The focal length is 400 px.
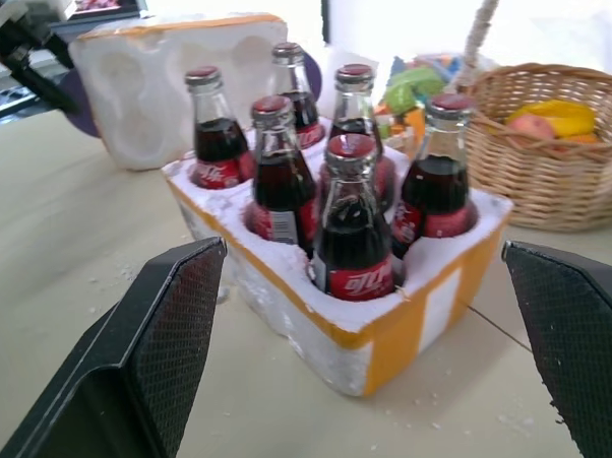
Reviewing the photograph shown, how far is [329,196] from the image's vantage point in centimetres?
21.1

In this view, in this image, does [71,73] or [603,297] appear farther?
[71,73]

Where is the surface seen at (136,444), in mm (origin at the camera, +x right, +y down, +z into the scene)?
(-27, 34, 63)

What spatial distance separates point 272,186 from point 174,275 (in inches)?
7.54

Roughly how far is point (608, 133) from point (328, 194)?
0.417 meters

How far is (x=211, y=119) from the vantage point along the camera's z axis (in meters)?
0.315

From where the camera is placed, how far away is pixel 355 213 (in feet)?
0.684

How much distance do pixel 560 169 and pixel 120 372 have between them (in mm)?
396

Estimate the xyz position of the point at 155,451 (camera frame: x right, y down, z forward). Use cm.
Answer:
(-2.5, 3.7, 6.5)

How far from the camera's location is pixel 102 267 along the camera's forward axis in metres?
0.411

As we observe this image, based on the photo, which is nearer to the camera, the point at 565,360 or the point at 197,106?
the point at 565,360

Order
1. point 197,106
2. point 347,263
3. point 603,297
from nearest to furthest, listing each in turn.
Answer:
point 603,297
point 347,263
point 197,106

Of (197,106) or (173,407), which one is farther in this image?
(197,106)

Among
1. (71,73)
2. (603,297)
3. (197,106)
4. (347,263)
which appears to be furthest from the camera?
(71,73)

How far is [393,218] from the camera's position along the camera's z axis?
278mm

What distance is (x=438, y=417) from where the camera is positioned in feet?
0.869

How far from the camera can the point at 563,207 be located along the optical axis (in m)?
0.381

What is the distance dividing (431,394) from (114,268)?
322 mm

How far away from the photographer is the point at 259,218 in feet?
0.907

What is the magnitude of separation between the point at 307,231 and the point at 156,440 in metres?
0.215

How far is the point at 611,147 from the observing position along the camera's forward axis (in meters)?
0.334

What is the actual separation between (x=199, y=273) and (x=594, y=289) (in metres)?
0.074

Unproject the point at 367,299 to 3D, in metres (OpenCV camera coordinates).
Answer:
(0.035, 0.040, 0.230)
